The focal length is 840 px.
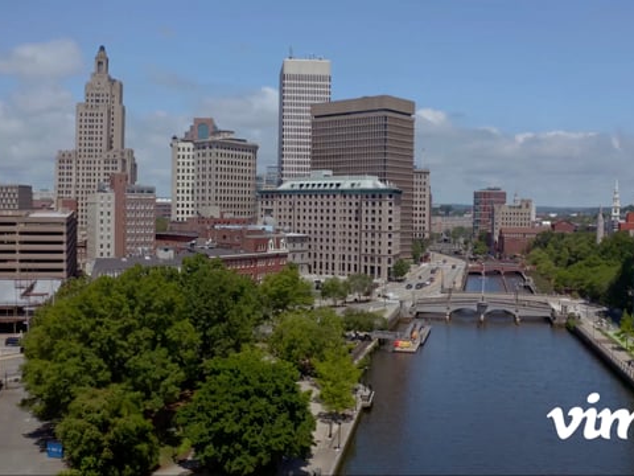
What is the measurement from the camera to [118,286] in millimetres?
53058

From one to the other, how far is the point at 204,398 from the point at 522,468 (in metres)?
21.2

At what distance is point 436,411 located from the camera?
66.7 metres

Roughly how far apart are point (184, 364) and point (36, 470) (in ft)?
42.9

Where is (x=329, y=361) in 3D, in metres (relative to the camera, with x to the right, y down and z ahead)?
(0.92, 9.10, 61.65)

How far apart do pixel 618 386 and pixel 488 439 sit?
75.7 ft

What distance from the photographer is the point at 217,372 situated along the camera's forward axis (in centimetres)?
5046

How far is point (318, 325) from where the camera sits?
243ft

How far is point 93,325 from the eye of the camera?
49784 mm

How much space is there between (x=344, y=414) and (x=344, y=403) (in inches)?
133

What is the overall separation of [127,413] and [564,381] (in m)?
48.2

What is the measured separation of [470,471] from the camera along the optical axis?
5213 centimetres

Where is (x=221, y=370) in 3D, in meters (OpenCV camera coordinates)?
(-5.51, 7.64, 48.18)

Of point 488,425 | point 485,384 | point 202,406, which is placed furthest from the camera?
point 485,384

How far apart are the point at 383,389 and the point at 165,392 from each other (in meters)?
29.6

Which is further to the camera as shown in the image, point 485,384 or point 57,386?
point 485,384

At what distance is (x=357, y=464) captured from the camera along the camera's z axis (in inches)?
2083

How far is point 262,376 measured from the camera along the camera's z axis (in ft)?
153

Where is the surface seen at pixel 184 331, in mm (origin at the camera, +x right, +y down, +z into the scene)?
(-8555, 6006, 54020)

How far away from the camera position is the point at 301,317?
7433cm

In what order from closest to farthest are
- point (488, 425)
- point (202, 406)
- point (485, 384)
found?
point (202, 406) < point (488, 425) < point (485, 384)

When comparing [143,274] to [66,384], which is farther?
[143,274]

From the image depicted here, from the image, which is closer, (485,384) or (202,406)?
(202,406)
